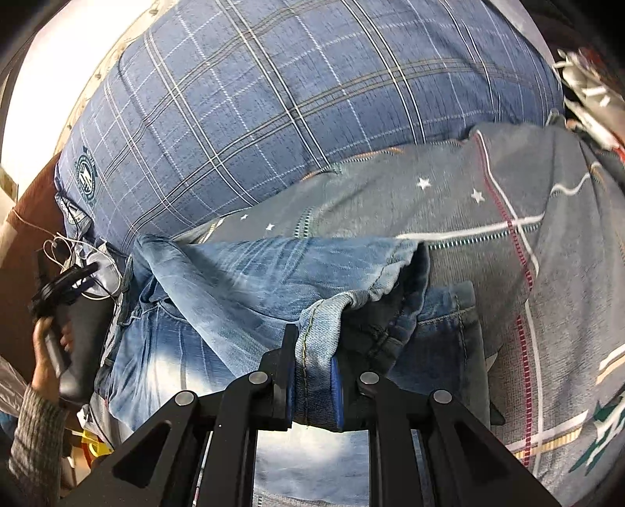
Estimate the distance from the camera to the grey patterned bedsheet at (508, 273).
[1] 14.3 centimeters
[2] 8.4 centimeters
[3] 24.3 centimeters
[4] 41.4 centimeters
[1] 14.3 centimeters
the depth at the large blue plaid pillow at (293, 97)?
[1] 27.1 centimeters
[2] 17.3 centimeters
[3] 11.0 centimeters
[1] 27.1 centimeters
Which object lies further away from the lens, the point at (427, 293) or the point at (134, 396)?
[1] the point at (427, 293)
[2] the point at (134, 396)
[2] the point at (134, 396)
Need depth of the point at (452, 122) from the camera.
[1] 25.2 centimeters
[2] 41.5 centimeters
[1] 25.2 centimeters
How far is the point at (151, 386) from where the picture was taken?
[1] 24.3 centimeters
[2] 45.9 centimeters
[1] 24.3 centimeters
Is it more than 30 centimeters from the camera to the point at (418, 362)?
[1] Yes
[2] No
[2] No
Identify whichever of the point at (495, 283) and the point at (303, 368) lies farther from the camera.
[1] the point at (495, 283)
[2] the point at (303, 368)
[1] the point at (495, 283)
